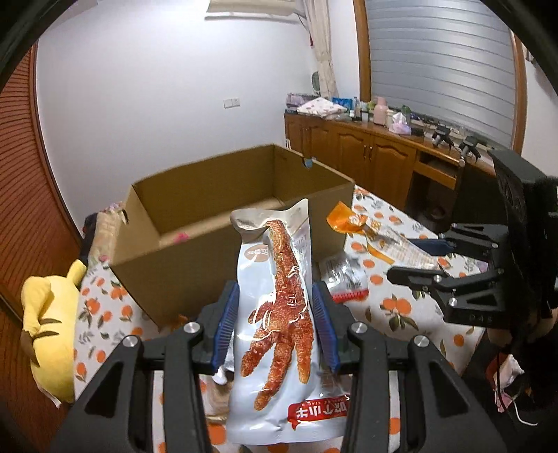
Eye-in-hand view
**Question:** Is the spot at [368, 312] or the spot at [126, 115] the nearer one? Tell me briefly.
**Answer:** The closer one is the spot at [368, 312].

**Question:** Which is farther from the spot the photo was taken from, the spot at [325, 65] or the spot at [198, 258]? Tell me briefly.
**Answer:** The spot at [325, 65], I'd say.

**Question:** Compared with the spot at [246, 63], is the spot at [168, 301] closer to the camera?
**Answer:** Yes

